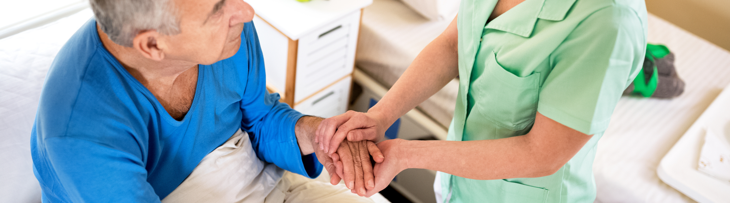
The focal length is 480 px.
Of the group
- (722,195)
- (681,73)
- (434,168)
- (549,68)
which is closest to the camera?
(549,68)

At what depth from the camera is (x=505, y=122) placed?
3.51ft

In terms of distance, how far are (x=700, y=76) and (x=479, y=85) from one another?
1.59m

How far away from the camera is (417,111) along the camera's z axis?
2.03 m

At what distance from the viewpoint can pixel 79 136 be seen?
84 cm

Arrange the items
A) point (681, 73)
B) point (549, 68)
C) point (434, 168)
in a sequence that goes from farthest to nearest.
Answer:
point (681, 73) → point (434, 168) → point (549, 68)

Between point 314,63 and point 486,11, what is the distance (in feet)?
3.18

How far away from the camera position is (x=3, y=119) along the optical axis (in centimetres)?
120

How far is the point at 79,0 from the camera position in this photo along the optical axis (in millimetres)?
1821

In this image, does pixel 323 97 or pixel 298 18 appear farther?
pixel 323 97

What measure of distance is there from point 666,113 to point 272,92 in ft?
5.18

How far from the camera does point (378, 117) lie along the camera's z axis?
1255 millimetres

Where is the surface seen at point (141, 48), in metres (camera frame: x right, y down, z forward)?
(-0.40, -0.09, 0.86)

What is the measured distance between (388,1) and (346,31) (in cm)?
55

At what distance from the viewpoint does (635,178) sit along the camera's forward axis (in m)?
1.63

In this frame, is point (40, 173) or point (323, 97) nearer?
point (40, 173)

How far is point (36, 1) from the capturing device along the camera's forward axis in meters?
1.73

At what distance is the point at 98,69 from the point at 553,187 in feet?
3.35

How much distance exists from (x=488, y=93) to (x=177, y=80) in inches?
27.0

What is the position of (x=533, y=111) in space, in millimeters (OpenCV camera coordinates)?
(358, 21, 1019)

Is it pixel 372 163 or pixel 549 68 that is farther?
pixel 372 163

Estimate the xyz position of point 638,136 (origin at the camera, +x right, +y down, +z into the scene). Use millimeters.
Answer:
(1014, 130, 1776)

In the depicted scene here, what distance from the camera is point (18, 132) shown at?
4.00ft
